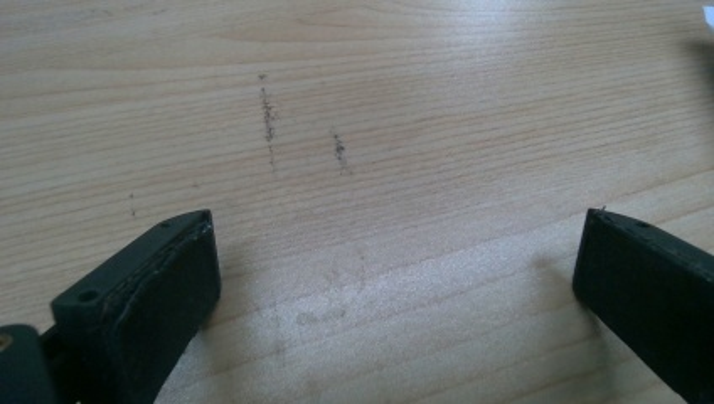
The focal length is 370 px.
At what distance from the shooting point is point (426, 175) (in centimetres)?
11.3

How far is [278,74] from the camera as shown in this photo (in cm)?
13.2

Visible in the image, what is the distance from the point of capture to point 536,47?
13.6 centimetres

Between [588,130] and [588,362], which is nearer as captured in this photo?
[588,362]

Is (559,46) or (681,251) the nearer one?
(681,251)

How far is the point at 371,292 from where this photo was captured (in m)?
0.097

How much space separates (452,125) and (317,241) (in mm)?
59

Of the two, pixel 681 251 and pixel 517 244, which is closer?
pixel 681 251

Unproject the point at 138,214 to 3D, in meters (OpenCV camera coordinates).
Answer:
(-0.065, 0.004, 0.108)

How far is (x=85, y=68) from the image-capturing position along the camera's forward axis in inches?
5.33

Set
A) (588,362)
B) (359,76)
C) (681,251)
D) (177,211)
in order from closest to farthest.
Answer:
(681,251), (588,362), (177,211), (359,76)

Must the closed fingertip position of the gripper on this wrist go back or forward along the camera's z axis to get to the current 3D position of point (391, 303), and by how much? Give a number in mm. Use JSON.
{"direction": "back", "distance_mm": 18}

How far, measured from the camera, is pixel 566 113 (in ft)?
0.402

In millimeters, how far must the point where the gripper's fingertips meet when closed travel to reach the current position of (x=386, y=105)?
42

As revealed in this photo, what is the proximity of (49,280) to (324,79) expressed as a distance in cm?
10.3

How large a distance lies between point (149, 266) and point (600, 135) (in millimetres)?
132

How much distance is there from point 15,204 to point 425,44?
146mm

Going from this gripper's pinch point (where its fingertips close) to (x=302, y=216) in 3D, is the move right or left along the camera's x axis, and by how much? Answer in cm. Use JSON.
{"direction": "left", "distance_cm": 2.6}

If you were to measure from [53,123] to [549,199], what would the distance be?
0.164m

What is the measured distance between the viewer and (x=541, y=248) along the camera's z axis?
102 millimetres

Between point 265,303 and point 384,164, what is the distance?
0.054 meters

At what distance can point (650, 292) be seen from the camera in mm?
67

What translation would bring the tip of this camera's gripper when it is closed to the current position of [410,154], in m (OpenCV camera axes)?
(0.007, -0.023, 0.003)

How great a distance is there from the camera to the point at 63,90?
131 mm

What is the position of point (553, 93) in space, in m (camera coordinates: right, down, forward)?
(0.068, -0.038, 0.126)

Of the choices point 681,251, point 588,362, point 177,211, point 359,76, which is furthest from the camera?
point 359,76

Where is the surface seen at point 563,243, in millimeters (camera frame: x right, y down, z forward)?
(58, 12, 102)
